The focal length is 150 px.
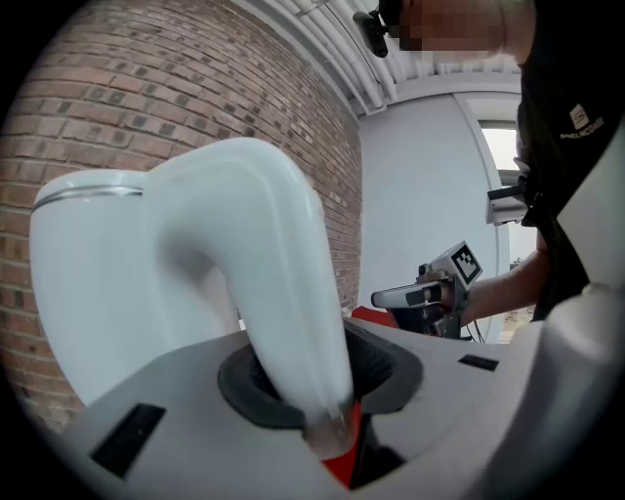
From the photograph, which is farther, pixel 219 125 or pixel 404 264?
pixel 404 264

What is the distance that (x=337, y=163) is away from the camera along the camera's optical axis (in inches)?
35.33

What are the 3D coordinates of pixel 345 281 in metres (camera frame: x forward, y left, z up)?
(1.000, -0.210, -0.235)

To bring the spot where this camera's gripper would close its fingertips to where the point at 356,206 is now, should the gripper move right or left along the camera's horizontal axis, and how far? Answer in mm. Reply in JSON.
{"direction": "right", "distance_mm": 329}

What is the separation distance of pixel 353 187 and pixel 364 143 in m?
0.626

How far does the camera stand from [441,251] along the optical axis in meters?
0.839

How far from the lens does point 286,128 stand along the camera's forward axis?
0.548 metres

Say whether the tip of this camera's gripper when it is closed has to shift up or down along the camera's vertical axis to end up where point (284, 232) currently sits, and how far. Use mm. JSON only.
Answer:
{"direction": "up", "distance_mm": 59}

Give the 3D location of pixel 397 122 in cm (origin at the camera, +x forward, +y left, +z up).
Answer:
(104.2, -79.2, 120.2)

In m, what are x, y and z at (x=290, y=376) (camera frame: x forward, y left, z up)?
(0.055, 0.011, -0.059)

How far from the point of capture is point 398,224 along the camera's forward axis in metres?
1.042

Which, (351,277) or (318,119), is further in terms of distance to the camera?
(351,277)

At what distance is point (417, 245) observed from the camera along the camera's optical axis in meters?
0.948

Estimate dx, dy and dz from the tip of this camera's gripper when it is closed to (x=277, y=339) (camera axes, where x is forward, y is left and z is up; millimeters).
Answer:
(-55, 23, 15)

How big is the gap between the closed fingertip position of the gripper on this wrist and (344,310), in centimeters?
79.6

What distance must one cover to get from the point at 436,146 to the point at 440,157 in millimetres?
114

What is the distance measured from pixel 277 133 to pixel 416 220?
3.438 ft

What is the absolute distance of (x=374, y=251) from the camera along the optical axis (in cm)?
114.7

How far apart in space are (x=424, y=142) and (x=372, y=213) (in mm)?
788

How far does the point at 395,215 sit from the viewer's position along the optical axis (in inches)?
41.89

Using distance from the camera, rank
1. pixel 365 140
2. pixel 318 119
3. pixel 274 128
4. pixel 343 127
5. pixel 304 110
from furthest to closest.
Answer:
1. pixel 365 140
2. pixel 343 127
3. pixel 318 119
4. pixel 304 110
5. pixel 274 128

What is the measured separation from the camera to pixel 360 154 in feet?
4.063

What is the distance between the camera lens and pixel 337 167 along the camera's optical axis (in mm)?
893

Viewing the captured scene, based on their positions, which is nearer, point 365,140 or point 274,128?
point 274,128

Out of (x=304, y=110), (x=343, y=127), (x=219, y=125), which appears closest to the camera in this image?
(x=219, y=125)

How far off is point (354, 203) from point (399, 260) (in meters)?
0.555
